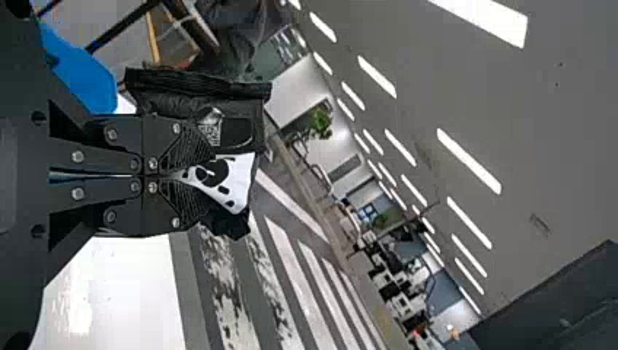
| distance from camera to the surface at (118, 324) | 0.41m |
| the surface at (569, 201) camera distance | 2.85m |
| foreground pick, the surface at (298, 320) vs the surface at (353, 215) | The surface at (298, 320) |
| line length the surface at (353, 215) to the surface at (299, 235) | 3.04m |
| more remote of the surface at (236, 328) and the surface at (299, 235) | The surface at (299, 235) |
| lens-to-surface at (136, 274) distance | 0.49m |
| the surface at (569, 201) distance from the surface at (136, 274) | 3.51m |
